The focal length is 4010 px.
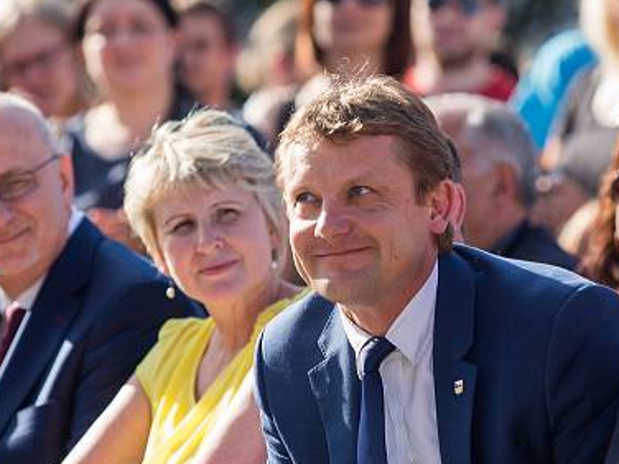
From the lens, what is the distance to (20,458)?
34.3 ft

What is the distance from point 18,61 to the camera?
16640 mm

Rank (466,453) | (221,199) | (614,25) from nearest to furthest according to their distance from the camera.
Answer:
(466,453) < (221,199) < (614,25)

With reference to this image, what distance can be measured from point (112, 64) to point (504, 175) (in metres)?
3.88

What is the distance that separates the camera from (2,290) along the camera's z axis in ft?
36.3

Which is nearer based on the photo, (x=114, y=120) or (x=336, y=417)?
(x=336, y=417)

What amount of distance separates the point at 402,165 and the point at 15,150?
263 cm

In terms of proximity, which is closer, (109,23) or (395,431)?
(395,431)

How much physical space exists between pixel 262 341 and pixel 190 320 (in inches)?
53.0

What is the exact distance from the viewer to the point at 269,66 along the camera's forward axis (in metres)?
20.3

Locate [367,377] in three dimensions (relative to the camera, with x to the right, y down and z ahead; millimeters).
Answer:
(124, 309, 8504)

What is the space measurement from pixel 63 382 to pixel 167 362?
0.51 metres

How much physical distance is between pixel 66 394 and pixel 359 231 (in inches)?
91.4

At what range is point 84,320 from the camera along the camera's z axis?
420 inches

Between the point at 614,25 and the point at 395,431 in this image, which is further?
the point at 614,25

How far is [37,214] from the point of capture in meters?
10.9

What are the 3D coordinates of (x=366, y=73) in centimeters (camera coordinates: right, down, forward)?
(13, -36, 918)

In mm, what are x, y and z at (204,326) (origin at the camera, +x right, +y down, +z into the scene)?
(-267, 242, 10246)

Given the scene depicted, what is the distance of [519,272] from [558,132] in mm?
5557

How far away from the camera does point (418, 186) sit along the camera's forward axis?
28.0ft

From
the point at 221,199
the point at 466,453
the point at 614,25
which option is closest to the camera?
the point at 466,453

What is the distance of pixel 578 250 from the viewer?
1225cm

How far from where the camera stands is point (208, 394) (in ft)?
32.2
